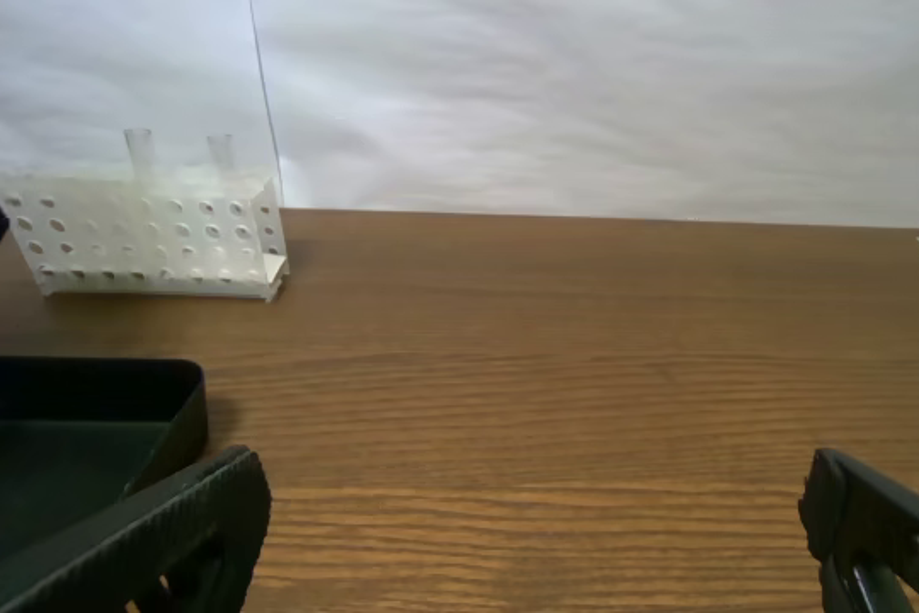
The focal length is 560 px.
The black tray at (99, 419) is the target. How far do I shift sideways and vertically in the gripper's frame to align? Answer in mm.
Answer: It's 261 mm to the left and 138 mm down.
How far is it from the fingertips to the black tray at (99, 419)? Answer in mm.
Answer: My estimate: 346 mm.
